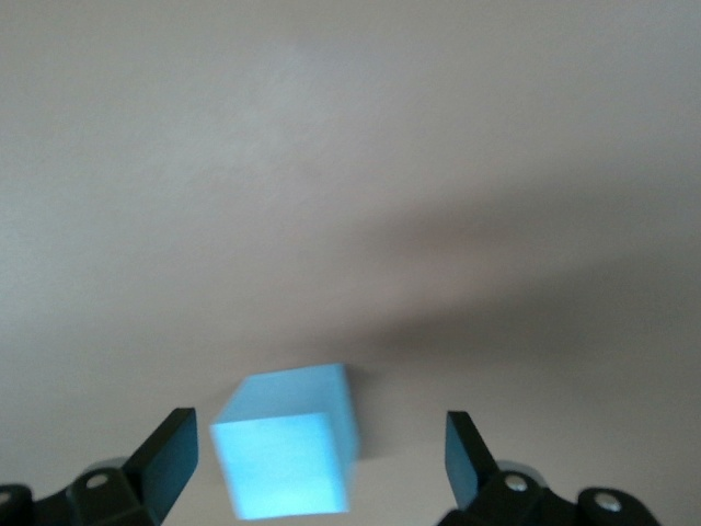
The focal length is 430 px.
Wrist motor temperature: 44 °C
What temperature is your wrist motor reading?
44 °C
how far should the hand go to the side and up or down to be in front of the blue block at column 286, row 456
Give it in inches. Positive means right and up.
-0.8, -1.2
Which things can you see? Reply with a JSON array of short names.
["light blue block", "left gripper finger", "right gripper finger", "plain greyish surface"]
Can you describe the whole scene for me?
I'm looking at a smooth, plain greyish surface with soft shadows across it. A light blue block is near the bottom of the view, and my two black gripper fingers with bluish inner faces reach in from either side. Nothing else is on the visible part of the surface.
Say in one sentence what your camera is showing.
A light blue block sits on a plain greyish surface, between the two dark fingers of my gripper.
